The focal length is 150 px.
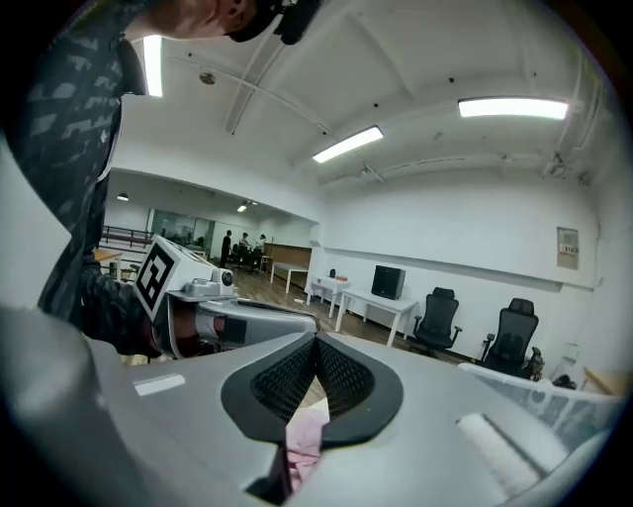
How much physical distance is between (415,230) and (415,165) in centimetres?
112.9

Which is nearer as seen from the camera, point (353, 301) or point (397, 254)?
point (397, 254)

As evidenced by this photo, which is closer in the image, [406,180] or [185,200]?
[406,180]

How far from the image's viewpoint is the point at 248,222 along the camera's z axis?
5241 mm

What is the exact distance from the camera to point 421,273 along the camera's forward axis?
7.273ft

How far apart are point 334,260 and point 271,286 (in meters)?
2.057

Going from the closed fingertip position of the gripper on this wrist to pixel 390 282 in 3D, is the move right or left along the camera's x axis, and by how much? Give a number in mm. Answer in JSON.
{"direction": "right", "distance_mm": 1132}

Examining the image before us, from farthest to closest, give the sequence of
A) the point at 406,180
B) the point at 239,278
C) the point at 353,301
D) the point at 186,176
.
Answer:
the point at 239,278
the point at 353,301
the point at 406,180
the point at 186,176

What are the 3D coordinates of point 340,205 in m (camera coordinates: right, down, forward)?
(0.614, -1.340, 3.641)

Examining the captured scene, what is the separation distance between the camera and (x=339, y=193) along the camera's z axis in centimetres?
369.5

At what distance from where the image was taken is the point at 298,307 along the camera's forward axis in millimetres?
3139

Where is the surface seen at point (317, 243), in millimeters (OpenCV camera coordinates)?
(41, -409, 3979)

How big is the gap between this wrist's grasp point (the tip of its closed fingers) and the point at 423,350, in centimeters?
271.8

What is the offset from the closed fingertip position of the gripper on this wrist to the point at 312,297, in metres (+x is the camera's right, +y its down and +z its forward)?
(-0.113, 1.008, 3.879)

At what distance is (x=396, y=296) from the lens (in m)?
2.090

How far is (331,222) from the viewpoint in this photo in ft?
12.594

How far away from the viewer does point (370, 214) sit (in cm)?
299.1

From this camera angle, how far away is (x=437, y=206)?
1.998 metres

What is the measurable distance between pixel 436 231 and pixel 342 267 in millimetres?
2126

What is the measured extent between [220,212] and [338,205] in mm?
4050

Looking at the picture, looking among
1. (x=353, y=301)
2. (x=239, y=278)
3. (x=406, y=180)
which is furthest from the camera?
(x=239, y=278)

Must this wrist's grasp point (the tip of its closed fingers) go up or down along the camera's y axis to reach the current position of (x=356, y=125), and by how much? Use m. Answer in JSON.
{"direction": "up", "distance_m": 2.091}

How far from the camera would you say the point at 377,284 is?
228.8cm

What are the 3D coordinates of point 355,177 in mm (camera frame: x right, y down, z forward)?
(829, -1711, 2898)

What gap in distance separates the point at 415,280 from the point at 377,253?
889mm

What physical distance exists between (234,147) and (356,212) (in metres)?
2.894

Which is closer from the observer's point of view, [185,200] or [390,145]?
[390,145]
